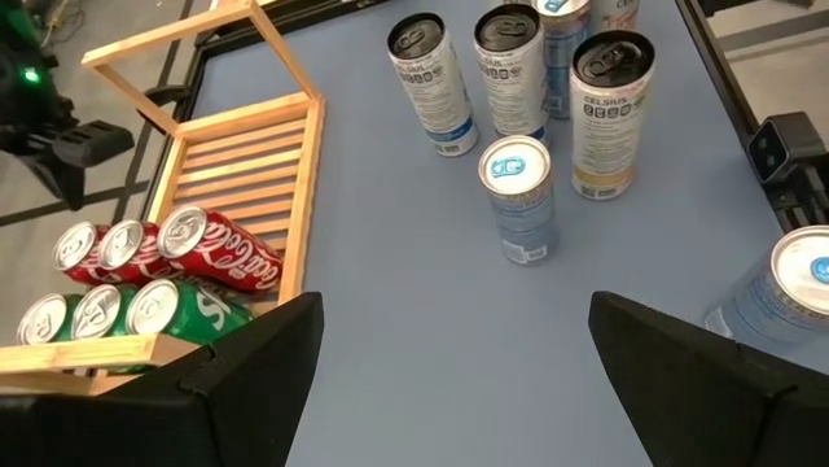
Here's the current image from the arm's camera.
end effector lateral offset to the green can near (176,310) (metres; positive means right)	-0.214
the red Coca-Cola can near (209,247) depth (metres)	0.385
offset from gripper axis to the black-topped can near (612,70) (metres; positive means right and up)	[0.127, 0.065]
lateral correction for the red Coca-Cola can near (209,247) (metres; use signs: + is right)	-0.204
gripper advance to level with the green can near (176,310) (metres)	0.210
the green can near (176,310) vertical displacement from end effector boresight, wrist camera (metres; use signs: + is up)	-0.122
